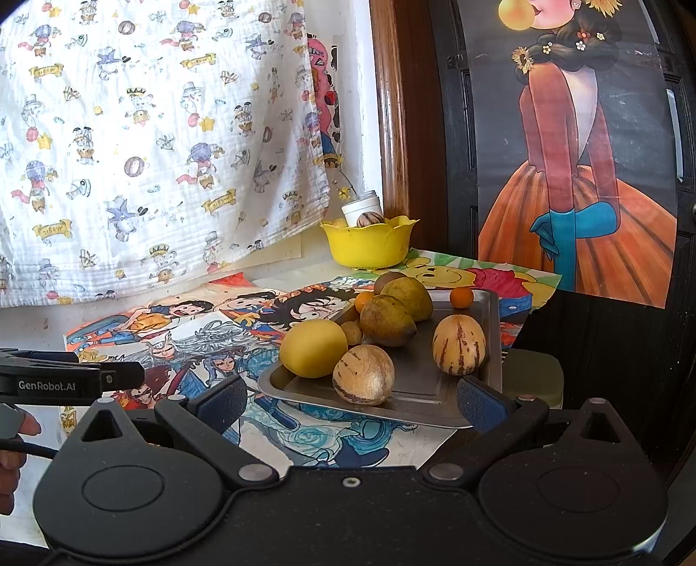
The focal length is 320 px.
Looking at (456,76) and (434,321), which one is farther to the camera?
(456,76)

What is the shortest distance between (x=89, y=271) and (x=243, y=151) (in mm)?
346

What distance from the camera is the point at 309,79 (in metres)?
0.622

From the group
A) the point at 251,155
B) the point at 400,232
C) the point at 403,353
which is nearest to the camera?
the point at 403,353

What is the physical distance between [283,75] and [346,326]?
0.585 meters

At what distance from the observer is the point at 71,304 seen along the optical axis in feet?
1.296

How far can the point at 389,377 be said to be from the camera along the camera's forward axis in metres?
0.230

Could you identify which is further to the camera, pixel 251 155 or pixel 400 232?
pixel 400 232

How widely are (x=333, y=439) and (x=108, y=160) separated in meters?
0.515

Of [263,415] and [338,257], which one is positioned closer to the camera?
[263,415]

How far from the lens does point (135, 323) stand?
0.433 m

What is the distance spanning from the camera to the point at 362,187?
2.754 feet

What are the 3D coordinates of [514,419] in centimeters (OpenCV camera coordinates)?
(4.3, 3.1, 7.4)

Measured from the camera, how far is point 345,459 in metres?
0.191

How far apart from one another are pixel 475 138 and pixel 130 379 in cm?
95.2

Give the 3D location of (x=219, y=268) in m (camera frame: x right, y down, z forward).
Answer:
(-0.250, -0.060, 0.579)

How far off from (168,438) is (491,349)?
0.890 ft

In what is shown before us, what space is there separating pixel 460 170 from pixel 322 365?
80.8 centimetres

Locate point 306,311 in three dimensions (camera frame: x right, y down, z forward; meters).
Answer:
(-0.065, 0.016, 0.469)

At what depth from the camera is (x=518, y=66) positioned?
63.5cm

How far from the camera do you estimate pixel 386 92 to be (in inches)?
27.60

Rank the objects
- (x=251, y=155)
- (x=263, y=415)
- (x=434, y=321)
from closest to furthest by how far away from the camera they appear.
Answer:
(x=263, y=415)
(x=434, y=321)
(x=251, y=155)

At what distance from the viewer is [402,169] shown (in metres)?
0.753
